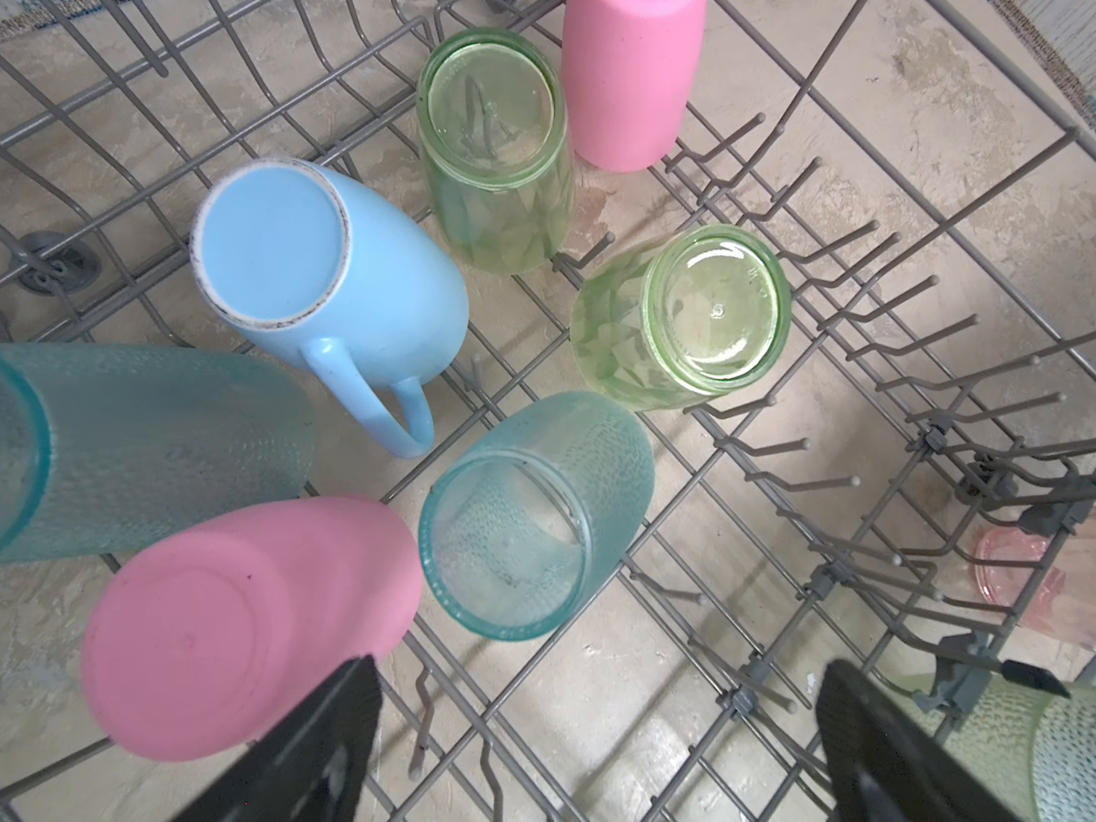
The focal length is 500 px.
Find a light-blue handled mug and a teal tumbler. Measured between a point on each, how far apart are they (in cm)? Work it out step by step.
Light-blue handled mug: at (318, 266), depth ~ 17.5 cm
Teal tumbler: at (79, 449), depth ~ 14.7 cm
Offset in the image plane ~ 8.0 cm
Depth offset = 17.5 - 14.7 = 2.8 cm
Distance = sqrt(offset in the image plane**2 + depth offset**2) = sqrt(8.0**2 + 2.8**2) = 8.5 cm
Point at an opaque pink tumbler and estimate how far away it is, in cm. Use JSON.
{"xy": [631, 11], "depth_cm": 22.2}
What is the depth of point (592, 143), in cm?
30.1
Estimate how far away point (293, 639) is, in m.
0.149
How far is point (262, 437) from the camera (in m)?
0.218
